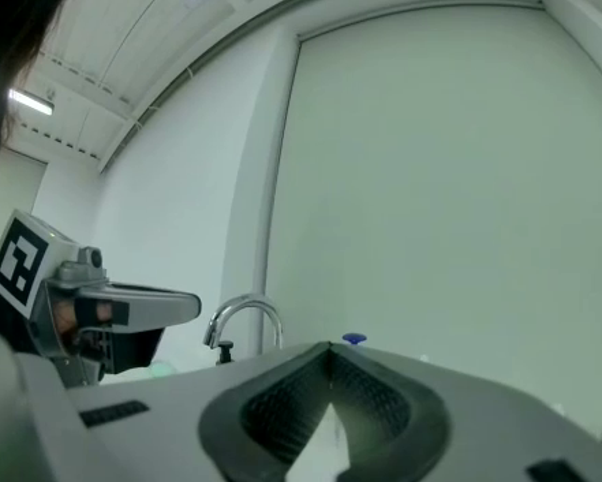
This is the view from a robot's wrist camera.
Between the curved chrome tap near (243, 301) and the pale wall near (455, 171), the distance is 61.8 cm.
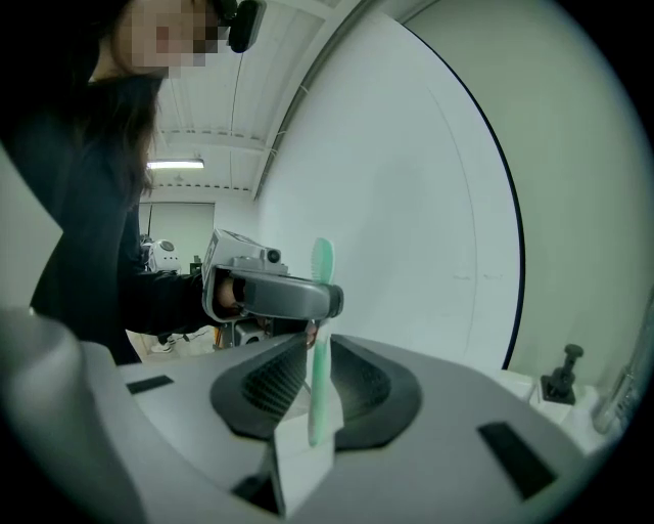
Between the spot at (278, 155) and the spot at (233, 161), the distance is 110.1 cm.
